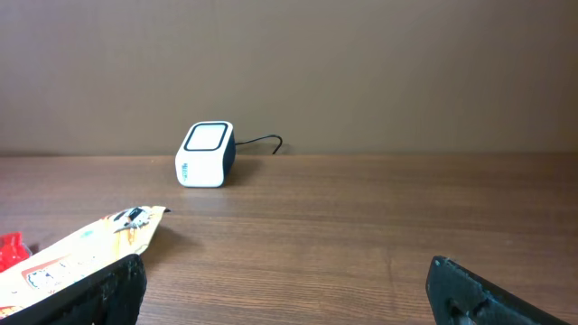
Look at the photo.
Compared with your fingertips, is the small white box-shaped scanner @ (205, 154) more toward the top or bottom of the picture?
Top.
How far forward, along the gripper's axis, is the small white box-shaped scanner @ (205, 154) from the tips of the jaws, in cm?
About 39.9 cm.
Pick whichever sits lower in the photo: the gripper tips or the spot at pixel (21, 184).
The gripper tips.
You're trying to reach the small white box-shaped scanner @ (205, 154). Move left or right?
Left.
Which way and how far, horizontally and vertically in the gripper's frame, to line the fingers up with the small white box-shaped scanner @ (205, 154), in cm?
Left 14.4 cm, down 13.1 cm.
